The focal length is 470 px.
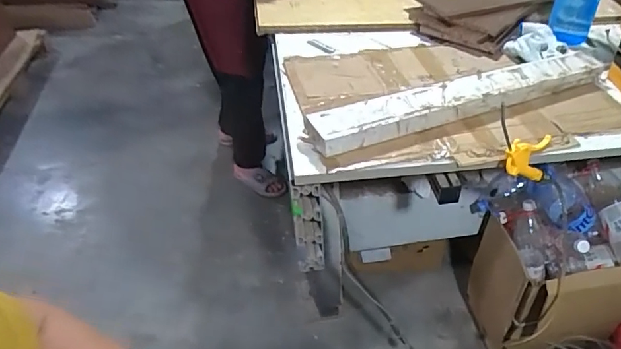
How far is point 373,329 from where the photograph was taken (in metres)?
1.563

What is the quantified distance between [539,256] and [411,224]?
0.370 m

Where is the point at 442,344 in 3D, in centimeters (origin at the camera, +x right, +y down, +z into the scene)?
(44.0, 56.7, 149.2)

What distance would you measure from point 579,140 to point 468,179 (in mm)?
467

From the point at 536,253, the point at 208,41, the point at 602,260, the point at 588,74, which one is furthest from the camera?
the point at 208,41

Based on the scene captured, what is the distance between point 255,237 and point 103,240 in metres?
0.690

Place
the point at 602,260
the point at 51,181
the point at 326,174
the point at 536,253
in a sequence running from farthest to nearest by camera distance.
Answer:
the point at 51,181, the point at 536,253, the point at 602,260, the point at 326,174

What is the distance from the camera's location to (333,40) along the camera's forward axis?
1262 millimetres

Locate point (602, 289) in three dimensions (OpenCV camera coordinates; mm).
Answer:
(737, 291, 1075)

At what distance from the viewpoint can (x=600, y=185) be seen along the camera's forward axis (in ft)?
4.090

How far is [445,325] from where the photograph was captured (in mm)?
1556

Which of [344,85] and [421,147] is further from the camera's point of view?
[344,85]

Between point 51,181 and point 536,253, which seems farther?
point 51,181

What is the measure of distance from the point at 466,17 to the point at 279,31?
470mm

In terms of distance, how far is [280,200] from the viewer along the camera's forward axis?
2144 millimetres

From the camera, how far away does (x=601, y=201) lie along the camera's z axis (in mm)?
1284

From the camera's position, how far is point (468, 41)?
1.115 m

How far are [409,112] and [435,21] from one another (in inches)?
16.49

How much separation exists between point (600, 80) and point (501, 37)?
0.255 metres

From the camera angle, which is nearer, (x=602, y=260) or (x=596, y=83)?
(x=596, y=83)

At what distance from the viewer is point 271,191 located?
218.7 cm

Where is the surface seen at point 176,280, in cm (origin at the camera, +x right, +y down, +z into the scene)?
(-49.6, 40.6, 188.6)

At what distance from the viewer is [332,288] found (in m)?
1.530
